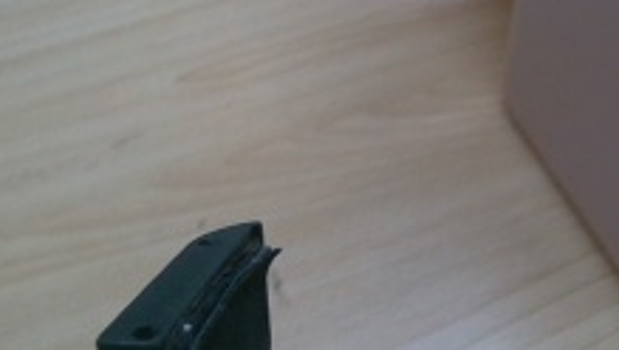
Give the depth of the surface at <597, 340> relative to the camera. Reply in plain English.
The surface at <597, 340> sits 0.202 m from the camera.
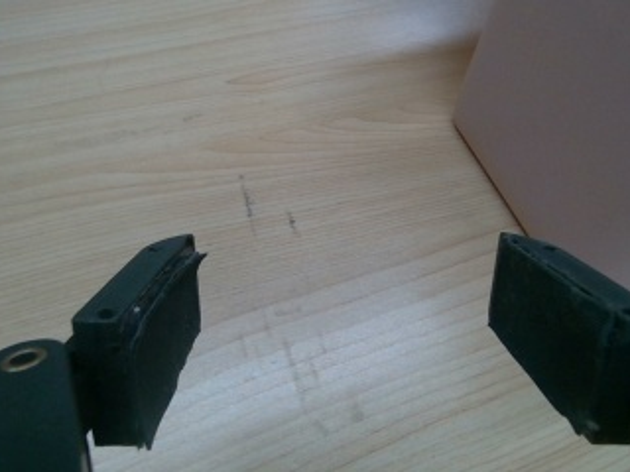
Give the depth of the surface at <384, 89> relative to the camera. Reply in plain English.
The surface at <384, 89> sits 0.289 m from the camera.
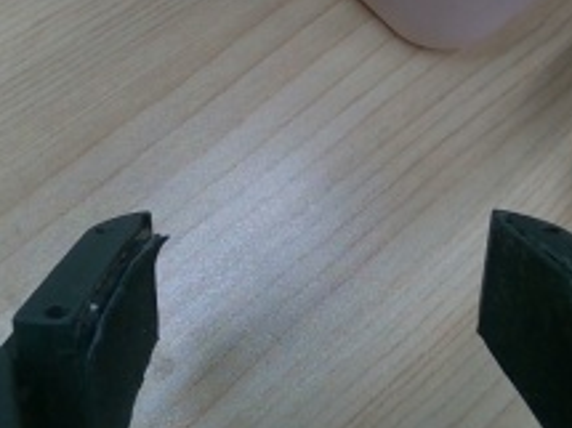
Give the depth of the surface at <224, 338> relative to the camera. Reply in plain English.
The surface at <224, 338> sits 0.147 m from the camera.
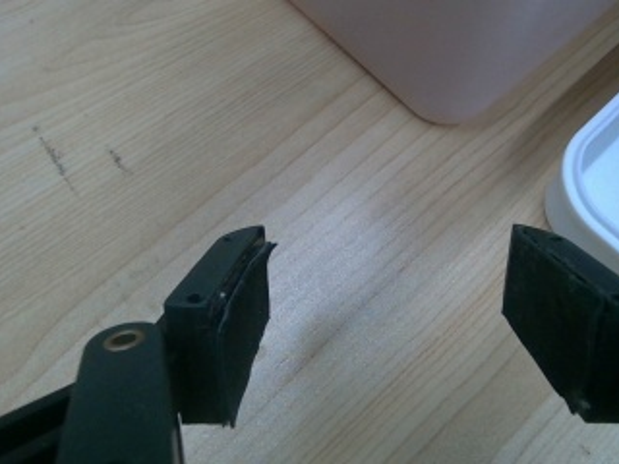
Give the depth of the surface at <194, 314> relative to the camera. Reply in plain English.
The surface at <194, 314> sits 0.069 m from the camera.
